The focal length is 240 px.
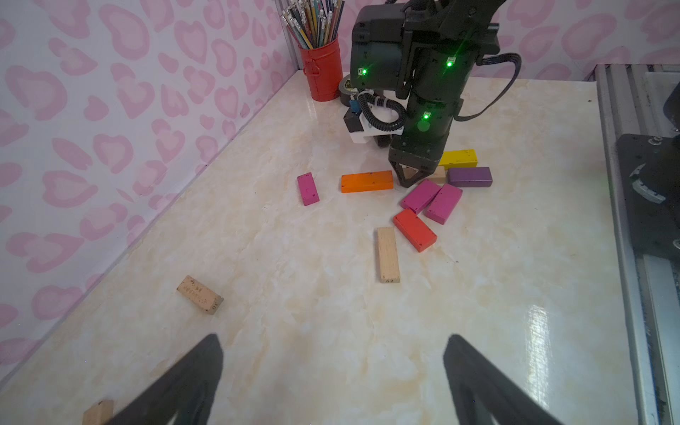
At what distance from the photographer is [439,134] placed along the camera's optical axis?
28.7cm

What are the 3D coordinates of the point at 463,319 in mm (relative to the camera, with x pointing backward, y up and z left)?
(-280, -120, -153)

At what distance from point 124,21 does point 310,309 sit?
53.6cm

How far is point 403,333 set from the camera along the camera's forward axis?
0.284 meters

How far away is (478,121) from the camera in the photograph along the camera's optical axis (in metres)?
0.456

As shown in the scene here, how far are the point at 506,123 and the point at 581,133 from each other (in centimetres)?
10.5

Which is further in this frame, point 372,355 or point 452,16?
point 372,355

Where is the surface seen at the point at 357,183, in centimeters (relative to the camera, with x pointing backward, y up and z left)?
(-40.8, 4.3, -4.2)

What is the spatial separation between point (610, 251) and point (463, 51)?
11.62 inches

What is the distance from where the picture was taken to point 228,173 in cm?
52.1

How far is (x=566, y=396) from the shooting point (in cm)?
22.7

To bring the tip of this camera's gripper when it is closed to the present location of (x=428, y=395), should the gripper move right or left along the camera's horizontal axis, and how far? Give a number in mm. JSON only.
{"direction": "right", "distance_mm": 100}

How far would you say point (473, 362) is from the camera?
7.6 centimetres

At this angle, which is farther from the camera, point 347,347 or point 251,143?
point 251,143

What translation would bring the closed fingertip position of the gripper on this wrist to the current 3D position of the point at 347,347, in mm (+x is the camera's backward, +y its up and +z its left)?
(-193, -104, -17)

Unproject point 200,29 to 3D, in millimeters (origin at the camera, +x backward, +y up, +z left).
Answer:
(-498, 357, 278)

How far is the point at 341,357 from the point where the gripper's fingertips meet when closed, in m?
0.220

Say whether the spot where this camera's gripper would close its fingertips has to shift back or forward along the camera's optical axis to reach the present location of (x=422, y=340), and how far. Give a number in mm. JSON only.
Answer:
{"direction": "forward", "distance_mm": 181}

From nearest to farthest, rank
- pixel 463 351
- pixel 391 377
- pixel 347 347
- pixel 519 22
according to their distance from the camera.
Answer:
pixel 463 351 → pixel 391 377 → pixel 347 347 → pixel 519 22

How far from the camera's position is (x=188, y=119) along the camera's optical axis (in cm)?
52.3

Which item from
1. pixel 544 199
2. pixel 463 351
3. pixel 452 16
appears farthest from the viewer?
pixel 544 199

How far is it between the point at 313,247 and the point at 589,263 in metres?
0.352

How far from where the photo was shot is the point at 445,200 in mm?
356

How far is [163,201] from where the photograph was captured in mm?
518

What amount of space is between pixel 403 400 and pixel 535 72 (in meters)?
0.663

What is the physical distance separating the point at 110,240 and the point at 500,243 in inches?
26.19
